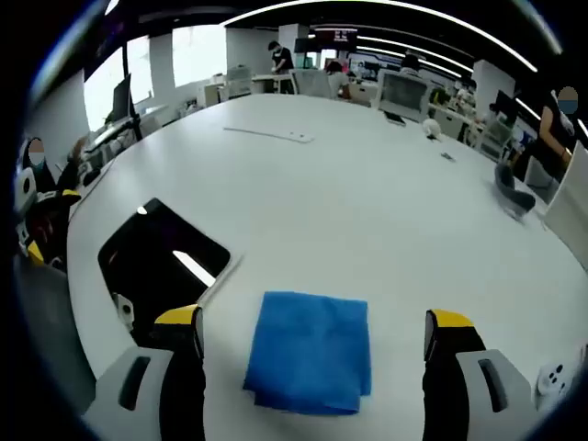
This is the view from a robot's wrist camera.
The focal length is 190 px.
Say how far point (167, 129) is from the counter @ (367, 193). Give it in cm. 84.5 cm
What depth does the camera see the counter @ (367, 193) at? Give it in cm. 29.4 cm
Let me check the distance from point (337, 103) to point (289, 223). Give it in cm. 84.5 cm
Let me know whether point (423, 236) is farther from the camera than 15 cm. Reply YES or NO. YES
